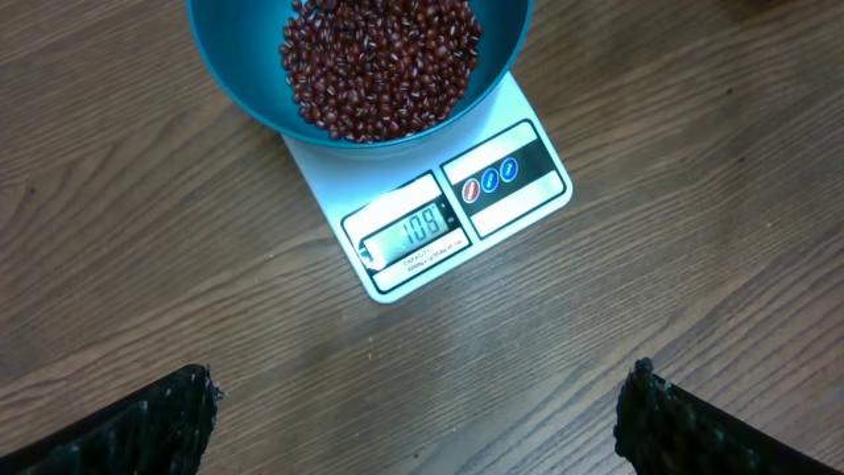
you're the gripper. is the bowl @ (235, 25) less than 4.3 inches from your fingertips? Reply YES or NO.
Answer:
NO.
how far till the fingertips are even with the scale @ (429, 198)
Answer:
0.19 meters.
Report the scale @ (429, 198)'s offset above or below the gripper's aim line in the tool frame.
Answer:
Down: 0.03 meters.
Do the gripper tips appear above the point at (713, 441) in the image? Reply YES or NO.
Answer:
YES.
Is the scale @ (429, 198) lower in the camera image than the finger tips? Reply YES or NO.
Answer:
NO.
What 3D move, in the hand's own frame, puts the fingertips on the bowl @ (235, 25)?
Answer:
Left: 0.10 meters, up: 0.07 meters and forward: 0.19 meters.
